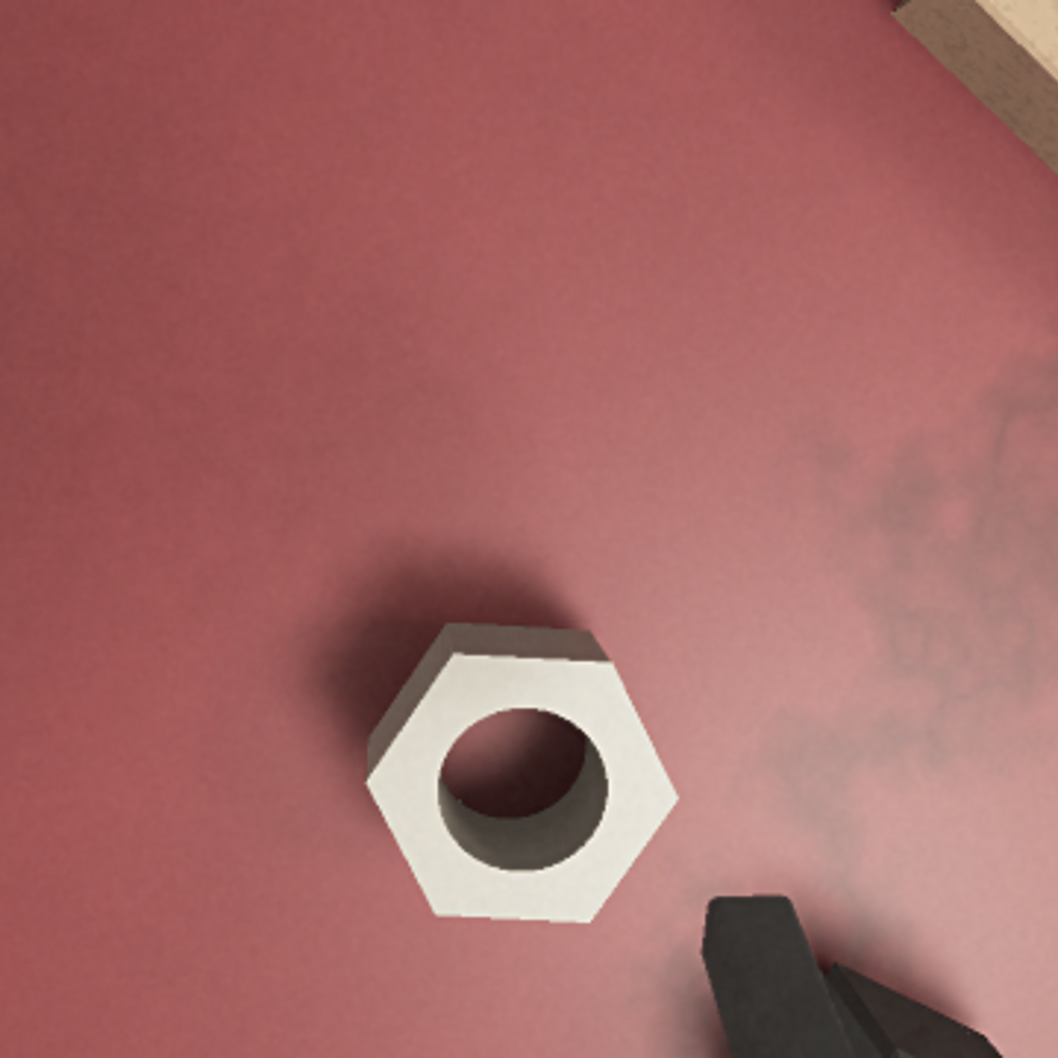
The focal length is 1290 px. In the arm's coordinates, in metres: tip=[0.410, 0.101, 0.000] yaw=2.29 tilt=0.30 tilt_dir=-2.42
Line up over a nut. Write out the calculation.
Nut: pixel (551, 841)
Spot straight below the gripper: (274, 733)
Offset right in the image ≈ 0.042 m
Offset up in the image ≈ -0.013 m
Image right, in the arm's axes = (cos(yaw), sin(yaw)) = (cos(2.29), sin(2.29)) = (-0.659, 0.752)
Image up, in the arm's axes = (-sin(yaw), cos(yaw)) = (-0.752, -0.659)
Move = offset right × image right + offset up × image up = 0.042 × (-0.659, 0.752) + (-0.013) × (-0.752, -0.659) = (-0.018, 0.040) m
Target = tip + move = (0.410, 0.101) + (-0.018, 0.040) = (0.392, 0.141) m
Length of the move = √((-0.018)² + 0.040²) = 0.044 m
Lined up to begin with (within 0.02 m)? 0.044 ≥ 0.02, so no
